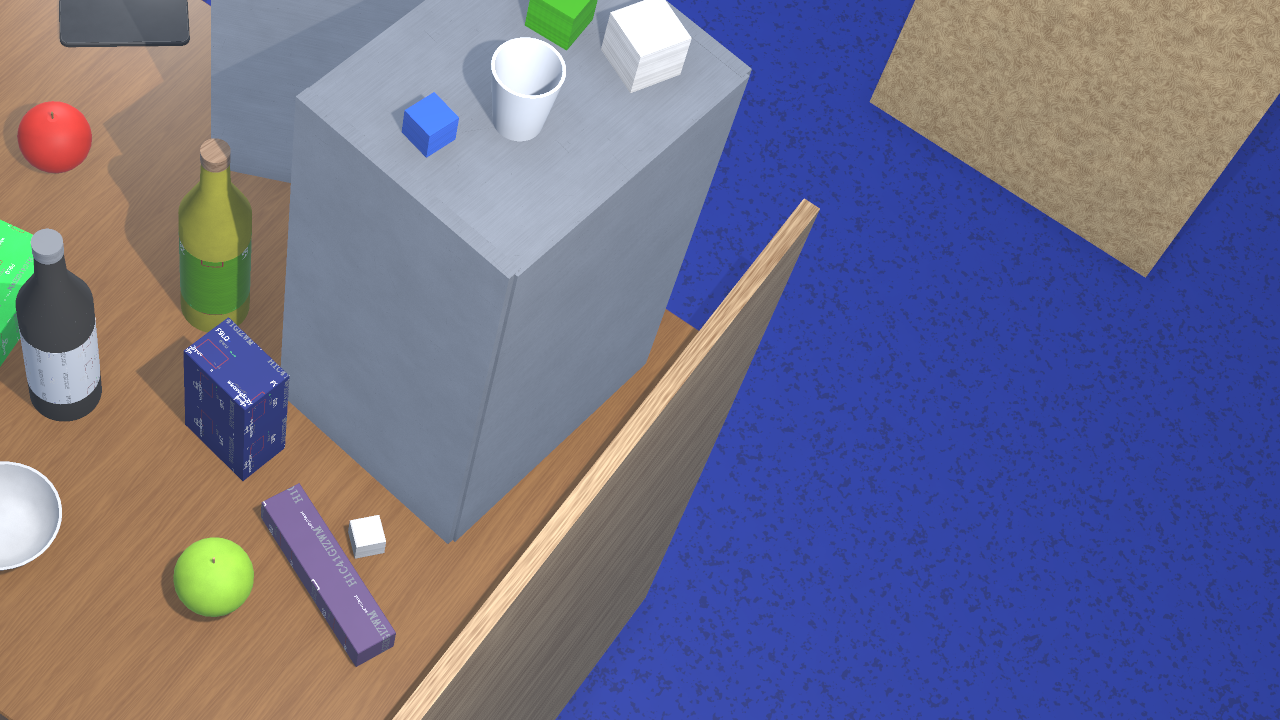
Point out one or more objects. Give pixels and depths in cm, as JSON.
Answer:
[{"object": "cup", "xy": [524, 86], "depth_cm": 187.5}, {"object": "cube", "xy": [367, 536], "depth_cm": 222.3}]

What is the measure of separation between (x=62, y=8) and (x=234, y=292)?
0.485 meters

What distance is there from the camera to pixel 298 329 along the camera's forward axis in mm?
2176

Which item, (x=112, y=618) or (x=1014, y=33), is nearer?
(x=112, y=618)

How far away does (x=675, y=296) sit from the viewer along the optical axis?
333.1 cm

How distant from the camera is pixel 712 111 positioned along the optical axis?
1935mm

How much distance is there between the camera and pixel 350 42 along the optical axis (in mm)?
2218

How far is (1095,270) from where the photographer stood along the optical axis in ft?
11.483

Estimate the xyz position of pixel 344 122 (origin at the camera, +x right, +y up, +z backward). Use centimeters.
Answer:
(-25.9, 20.8, -184.8)

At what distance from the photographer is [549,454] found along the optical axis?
7.693ft

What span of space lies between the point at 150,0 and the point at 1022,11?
4.504 ft

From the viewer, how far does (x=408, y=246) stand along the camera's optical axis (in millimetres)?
1888

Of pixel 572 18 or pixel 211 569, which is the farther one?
pixel 211 569

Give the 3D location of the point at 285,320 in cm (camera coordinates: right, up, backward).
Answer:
(-36.8, 4.1, -218.4)

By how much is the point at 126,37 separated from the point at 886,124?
1.481 meters

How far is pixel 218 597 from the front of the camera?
2.131 metres

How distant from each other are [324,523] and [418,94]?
0.546m

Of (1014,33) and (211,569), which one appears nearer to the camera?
(211,569)
